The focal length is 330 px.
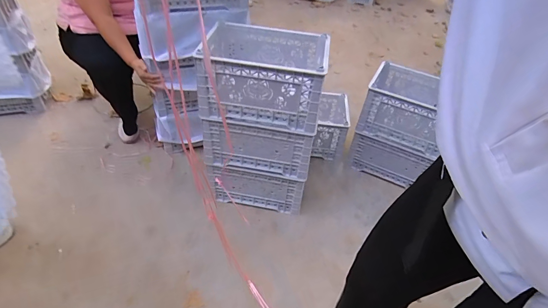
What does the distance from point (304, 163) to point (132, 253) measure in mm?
748

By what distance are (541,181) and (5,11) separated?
6.753 feet

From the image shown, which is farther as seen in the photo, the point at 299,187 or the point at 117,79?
the point at 117,79

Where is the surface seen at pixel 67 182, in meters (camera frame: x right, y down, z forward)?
(-0.881, 0.120, 1.407)

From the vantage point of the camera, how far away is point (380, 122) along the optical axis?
57.14 inches

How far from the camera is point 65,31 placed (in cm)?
148.2

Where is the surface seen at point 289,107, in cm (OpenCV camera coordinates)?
(5.1, -15.4, 108.5)

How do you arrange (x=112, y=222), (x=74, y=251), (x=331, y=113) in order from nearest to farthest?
1. (x=74, y=251)
2. (x=112, y=222)
3. (x=331, y=113)

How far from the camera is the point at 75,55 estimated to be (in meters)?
1.429

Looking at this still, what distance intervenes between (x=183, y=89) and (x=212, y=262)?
731mm

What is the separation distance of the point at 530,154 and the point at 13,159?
5.721 ft

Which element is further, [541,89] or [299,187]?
[299,187]

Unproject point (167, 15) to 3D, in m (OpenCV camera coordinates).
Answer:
(-0.393, -0.510, 1.214)

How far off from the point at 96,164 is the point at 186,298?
0.802m

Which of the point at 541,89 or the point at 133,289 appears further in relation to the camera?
the point at 133,289

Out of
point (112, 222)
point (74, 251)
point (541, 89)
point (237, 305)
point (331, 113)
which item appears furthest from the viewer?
point (331, 113)

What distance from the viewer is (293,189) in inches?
52.17

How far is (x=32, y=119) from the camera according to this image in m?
1.754

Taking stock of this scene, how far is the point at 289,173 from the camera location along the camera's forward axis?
4.185ft

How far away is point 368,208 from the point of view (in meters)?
1.468

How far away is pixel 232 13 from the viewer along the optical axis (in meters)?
1.291

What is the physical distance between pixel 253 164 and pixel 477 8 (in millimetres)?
1056

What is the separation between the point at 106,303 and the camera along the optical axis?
1.133m
